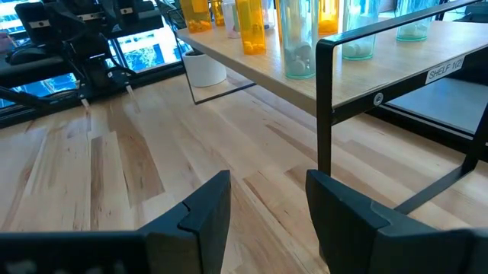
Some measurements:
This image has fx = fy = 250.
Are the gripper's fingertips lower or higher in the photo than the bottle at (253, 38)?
lower
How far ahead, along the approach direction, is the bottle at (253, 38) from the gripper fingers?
around 6.0 in
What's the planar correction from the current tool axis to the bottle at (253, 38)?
left 0.2 in, up 2.4 in
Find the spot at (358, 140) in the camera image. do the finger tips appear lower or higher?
lower
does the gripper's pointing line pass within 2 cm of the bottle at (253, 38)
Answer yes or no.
no
